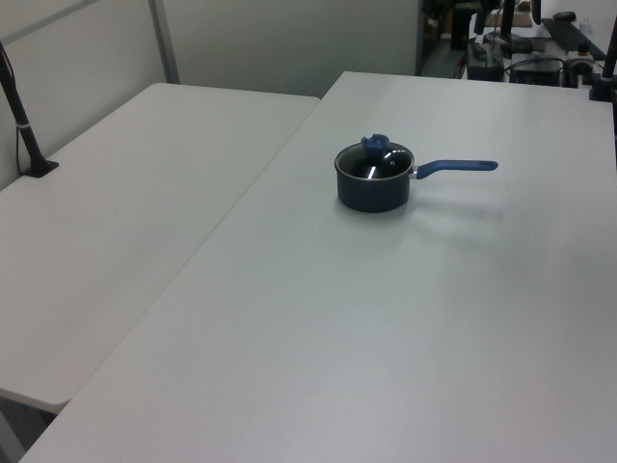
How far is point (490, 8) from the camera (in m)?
1.083
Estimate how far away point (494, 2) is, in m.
1.073
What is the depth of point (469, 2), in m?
1.056
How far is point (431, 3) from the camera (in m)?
1.028
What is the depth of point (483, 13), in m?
1.084
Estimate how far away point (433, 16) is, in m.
1.045
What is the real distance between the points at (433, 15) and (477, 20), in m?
0.111
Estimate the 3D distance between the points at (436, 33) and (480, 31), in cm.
9.4
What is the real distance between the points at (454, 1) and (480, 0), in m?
0.055
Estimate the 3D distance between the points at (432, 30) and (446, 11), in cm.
4.1
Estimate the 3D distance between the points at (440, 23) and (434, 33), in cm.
2.0
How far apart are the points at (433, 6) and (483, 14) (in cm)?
11.7
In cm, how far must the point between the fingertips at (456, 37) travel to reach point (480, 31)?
4.6
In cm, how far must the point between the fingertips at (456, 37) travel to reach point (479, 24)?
4.8
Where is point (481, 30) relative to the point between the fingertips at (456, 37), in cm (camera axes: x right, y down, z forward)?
4.7, -1.2, -0.1
